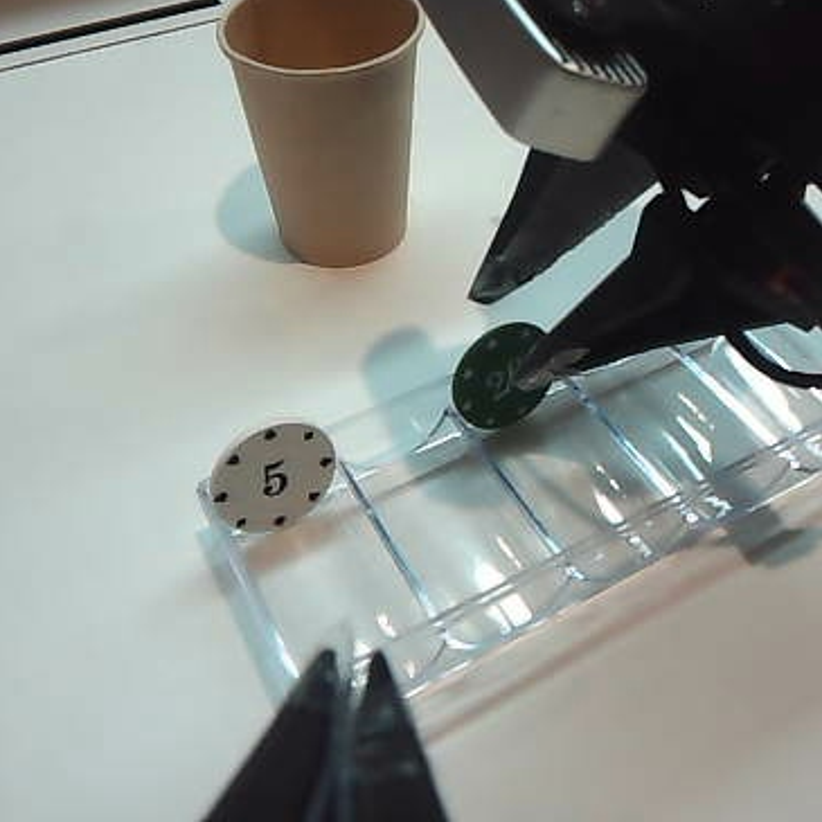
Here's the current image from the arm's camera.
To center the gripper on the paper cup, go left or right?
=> left
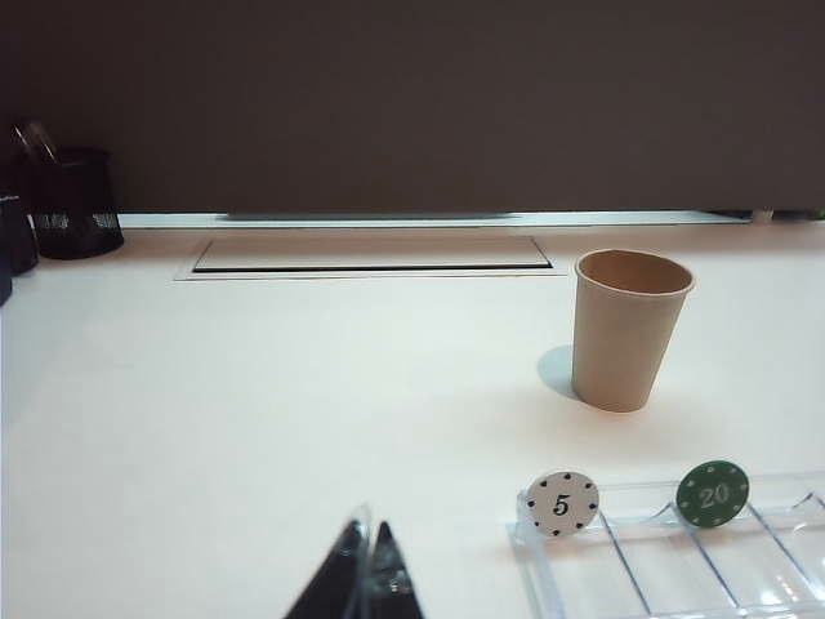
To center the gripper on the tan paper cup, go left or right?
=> right
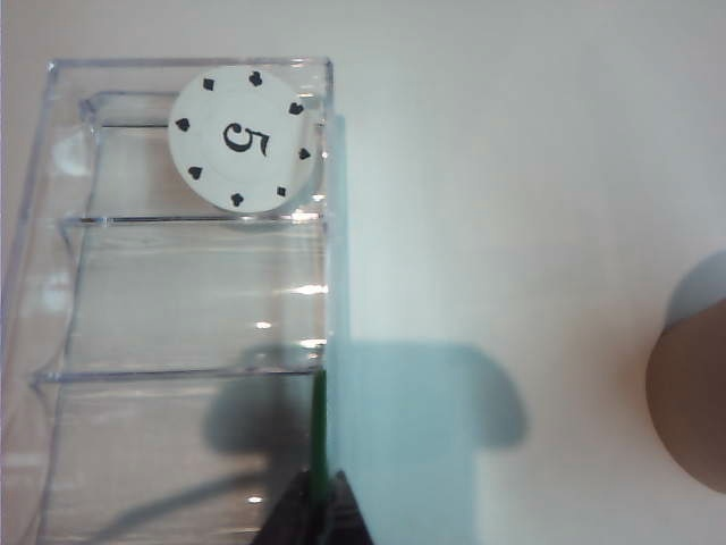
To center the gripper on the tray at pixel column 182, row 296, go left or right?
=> left
